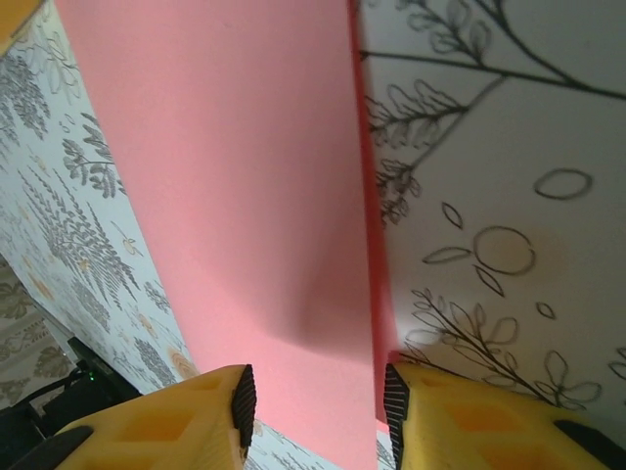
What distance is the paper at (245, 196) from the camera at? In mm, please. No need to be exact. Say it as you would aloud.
ninety-five millimetres
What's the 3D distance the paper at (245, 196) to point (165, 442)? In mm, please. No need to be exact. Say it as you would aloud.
fifty-five millimetres
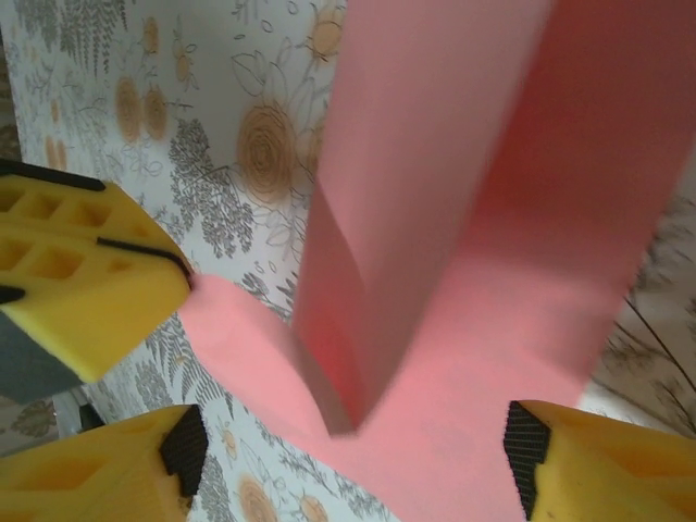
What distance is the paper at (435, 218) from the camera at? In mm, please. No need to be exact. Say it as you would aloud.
one hundred twenty-two millimetres
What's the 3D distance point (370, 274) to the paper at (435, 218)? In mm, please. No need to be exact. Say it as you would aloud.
thirty-three millimetres
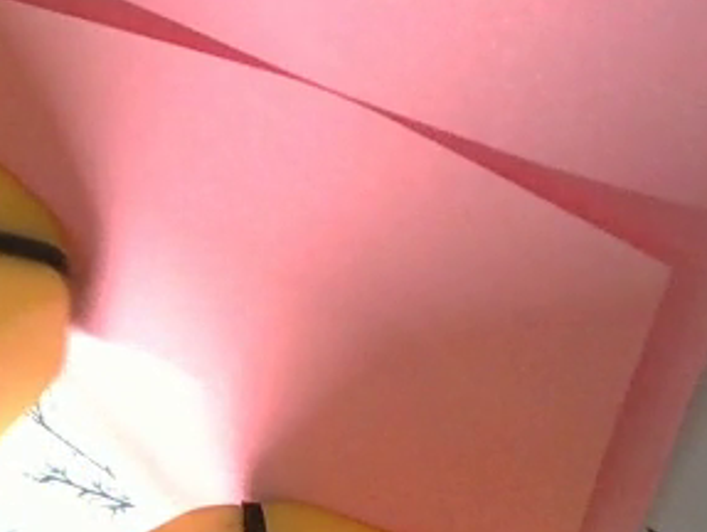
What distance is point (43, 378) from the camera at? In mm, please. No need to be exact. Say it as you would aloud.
eighty-nine millimetres
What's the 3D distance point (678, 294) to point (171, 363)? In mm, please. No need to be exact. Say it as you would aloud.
forty-five millimetres
